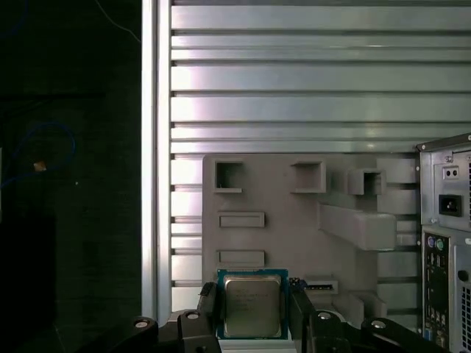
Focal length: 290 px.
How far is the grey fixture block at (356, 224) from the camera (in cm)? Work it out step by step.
Physical span ≈ 2.8 cm
Opposite edges: (354, 245), (359, 210)
Apparent span = √((359 - 354)² + (245 - 210)²) = 35 px
Distance = focal length × physical span / apparent span = 290 × 2.8 / 35 = 23.2 cm
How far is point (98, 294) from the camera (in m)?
1.205
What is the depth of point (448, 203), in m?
0.332
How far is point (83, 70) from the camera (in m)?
1.235
